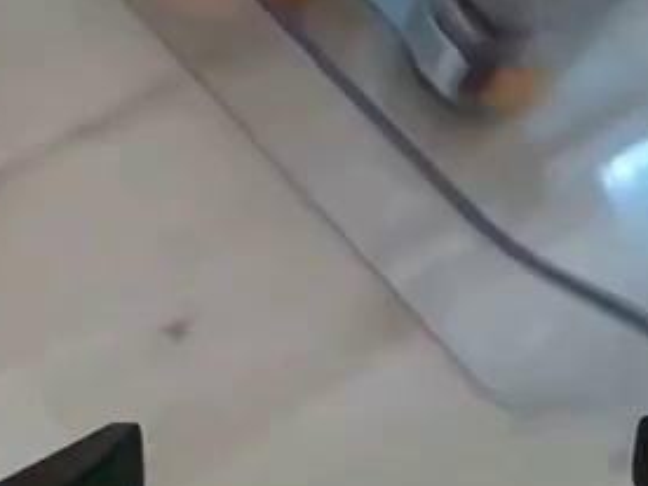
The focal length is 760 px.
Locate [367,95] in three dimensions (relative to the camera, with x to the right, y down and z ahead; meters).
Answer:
(0.012, -0.041, 0.217)

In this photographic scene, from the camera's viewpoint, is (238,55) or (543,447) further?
(238,55)

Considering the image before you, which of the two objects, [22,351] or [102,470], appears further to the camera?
[22,351]

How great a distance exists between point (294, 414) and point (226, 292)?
36mm

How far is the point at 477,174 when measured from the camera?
0.214 meters

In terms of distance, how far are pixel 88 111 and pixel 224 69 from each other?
0.127ft

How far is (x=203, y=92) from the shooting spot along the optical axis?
0.213m

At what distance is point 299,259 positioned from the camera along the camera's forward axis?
20.2 cm

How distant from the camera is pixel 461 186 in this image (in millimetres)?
212

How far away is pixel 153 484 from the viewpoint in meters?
0.182

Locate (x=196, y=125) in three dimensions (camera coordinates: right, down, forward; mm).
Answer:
(-35, -31, 210)

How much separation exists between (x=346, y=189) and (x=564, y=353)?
0.240 feet

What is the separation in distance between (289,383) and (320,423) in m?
0.013

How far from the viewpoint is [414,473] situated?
189mm

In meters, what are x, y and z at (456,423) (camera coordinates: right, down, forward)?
(0.034, 0.047, 0.194)

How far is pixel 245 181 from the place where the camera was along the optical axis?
0.679ft

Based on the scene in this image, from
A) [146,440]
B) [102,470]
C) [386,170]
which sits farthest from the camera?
[386,170]

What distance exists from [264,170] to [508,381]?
0.282 ft

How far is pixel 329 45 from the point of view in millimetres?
220

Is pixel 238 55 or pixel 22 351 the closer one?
pixel 22 351

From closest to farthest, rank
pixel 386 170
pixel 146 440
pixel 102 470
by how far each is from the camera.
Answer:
pixel 102 470
pixel 146 440
pixel 386 170

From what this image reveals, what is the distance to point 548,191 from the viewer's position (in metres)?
0.214

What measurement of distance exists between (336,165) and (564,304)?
0.237 ft
